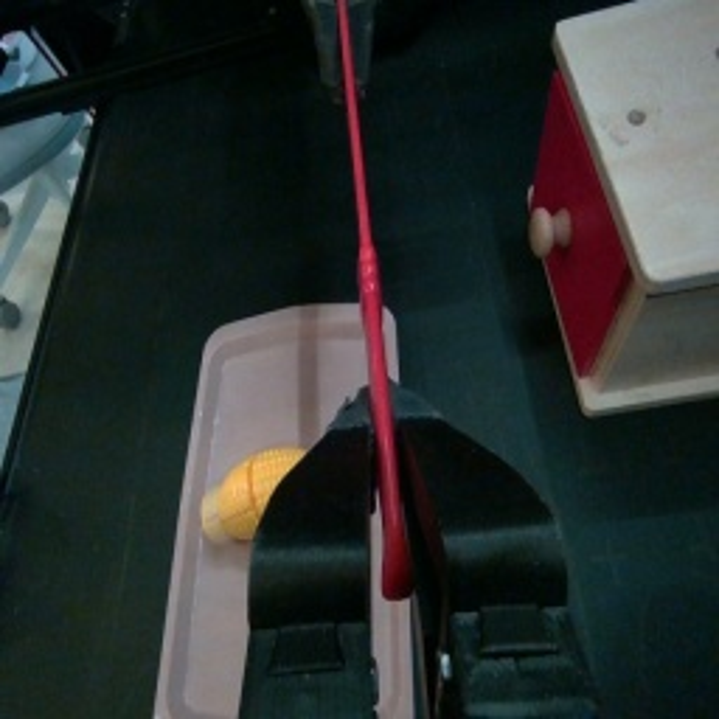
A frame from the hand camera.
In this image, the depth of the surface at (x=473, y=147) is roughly 39.3 centimeters.
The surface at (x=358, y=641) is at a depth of 7.1 centimeters.
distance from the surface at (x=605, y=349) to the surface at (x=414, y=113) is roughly 26.0 centimeters
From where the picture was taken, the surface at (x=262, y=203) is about 40.1 centimeters away.
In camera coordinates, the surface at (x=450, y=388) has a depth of 29.9 centimeters.
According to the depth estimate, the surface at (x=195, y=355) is 34.1 centimeters from the camera.
